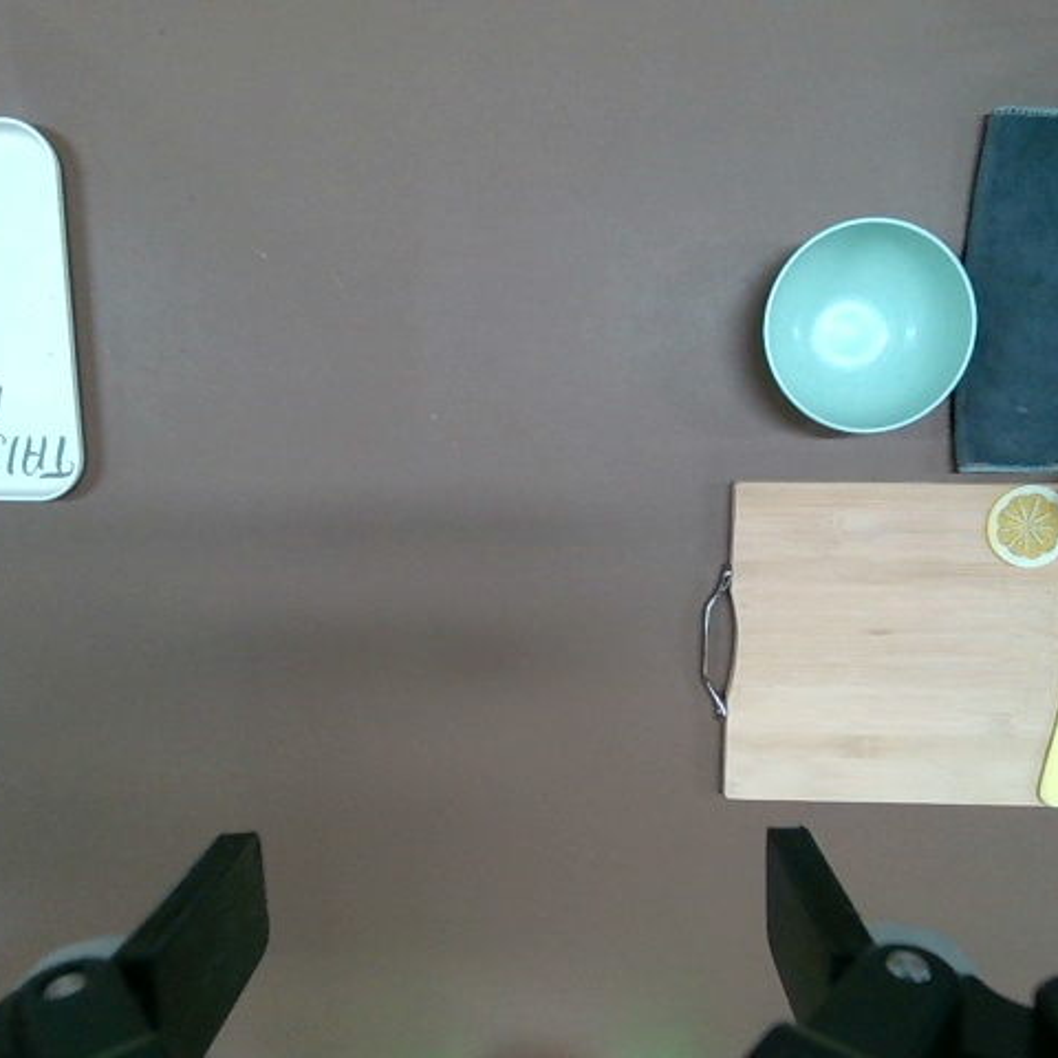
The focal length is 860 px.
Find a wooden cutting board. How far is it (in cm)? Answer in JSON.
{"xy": [900, 666], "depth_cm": 61.5}
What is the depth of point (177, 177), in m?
0.591
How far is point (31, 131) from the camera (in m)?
0.585
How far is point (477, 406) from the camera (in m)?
0.606
